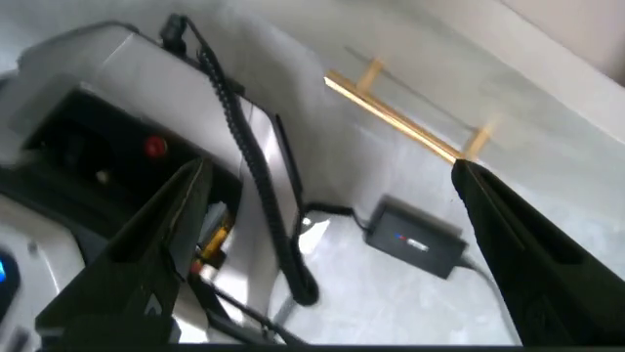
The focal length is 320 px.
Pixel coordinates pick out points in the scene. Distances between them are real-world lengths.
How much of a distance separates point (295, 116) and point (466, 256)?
52.6 centimetres

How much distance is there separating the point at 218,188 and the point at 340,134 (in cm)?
32.5

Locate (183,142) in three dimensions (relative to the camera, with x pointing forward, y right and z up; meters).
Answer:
(0.483, -0.193, 0.048)

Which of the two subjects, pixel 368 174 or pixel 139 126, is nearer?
pixel 139 126

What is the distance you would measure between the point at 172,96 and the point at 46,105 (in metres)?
0.199

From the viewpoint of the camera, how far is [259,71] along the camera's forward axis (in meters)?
0.697

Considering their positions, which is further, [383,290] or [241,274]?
[383,290]

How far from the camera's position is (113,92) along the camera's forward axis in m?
0.476

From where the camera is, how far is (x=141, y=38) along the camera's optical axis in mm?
458

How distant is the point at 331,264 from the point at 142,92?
56.9 centimetres

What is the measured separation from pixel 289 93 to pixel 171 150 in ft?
1.010

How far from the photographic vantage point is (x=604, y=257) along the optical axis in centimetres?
76.1

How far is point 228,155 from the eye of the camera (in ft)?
1.575

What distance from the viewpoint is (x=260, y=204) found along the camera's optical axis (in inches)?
19.08

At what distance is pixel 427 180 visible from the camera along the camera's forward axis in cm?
72.6

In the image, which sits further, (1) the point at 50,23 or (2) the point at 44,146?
(1) the point at 50,23

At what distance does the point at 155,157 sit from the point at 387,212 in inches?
19.26

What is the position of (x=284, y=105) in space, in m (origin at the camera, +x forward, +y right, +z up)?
(0.712, -0.057, 0.153)

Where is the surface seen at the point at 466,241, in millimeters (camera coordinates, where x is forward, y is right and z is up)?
(751, 370, -159)

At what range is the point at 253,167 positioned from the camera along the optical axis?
464 mm

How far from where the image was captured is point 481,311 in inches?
31.39
